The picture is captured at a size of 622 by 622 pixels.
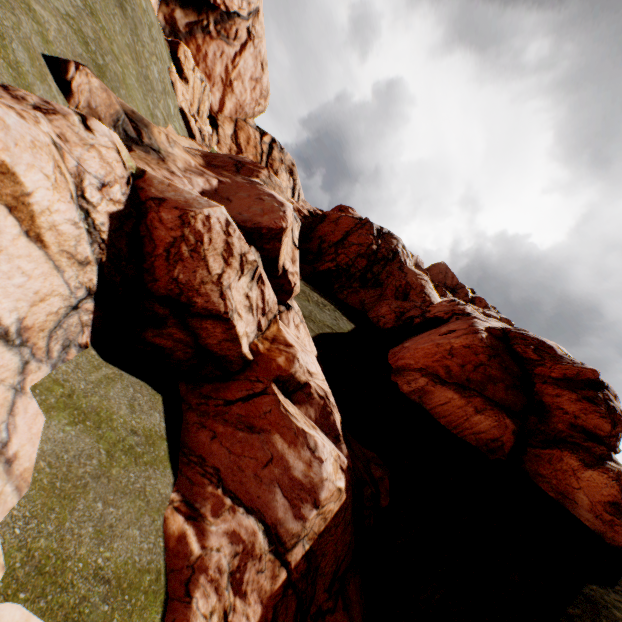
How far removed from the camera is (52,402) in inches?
266

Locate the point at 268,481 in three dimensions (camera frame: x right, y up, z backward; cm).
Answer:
(-119, -482, -903)

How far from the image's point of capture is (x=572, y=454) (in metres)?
15.7

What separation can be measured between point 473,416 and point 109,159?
65.6 feet

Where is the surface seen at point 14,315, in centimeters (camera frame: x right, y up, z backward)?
(-570, -9, -622)

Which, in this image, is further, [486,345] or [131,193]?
[486,345]

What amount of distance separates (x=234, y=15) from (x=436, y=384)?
53459 millimetres

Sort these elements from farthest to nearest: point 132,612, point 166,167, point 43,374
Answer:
point 166,167 → point 43,374 → point 132,612

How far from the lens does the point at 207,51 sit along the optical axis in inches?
1746

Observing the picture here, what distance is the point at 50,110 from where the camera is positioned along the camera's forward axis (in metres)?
8.09

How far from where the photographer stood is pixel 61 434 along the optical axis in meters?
6.61

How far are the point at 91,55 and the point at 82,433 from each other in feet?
48.7

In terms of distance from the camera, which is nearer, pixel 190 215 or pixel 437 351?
pixel 190 215

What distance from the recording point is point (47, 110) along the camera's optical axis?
26.2 ft

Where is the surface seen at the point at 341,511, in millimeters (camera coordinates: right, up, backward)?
(962, -6255, -9936)

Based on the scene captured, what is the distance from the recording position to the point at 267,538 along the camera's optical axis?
8109mm

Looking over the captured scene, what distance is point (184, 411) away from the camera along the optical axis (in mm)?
10077

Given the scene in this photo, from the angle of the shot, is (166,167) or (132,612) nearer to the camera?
(132,612)

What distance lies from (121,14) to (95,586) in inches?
997

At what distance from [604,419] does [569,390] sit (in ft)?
6.38

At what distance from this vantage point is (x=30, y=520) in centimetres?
545

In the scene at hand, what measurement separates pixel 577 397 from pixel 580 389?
0.74 metres

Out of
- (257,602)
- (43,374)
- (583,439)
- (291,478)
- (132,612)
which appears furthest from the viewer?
(583,439)
